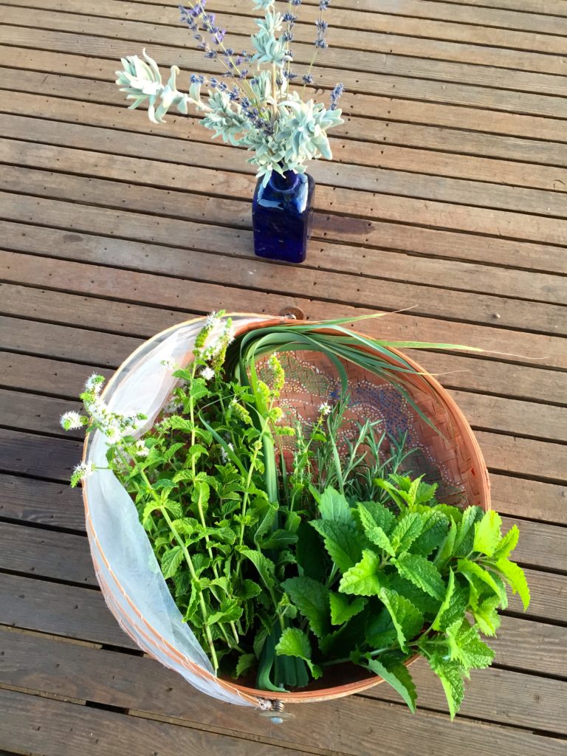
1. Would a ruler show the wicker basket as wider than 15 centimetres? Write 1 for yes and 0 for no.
1
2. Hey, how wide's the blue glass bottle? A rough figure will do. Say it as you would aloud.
Six centimetres.
